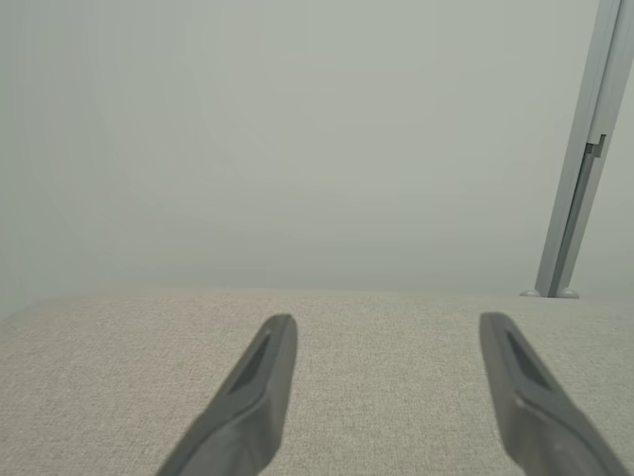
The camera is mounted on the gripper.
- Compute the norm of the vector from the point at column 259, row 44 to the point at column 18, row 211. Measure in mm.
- Roughly 471 mm in a straight line.
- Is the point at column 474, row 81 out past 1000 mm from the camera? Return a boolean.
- false
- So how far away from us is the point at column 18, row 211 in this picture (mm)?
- I'd say 822 mm.
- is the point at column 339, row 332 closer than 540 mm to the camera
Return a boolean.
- true
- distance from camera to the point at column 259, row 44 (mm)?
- Somewhere near 702 mm.
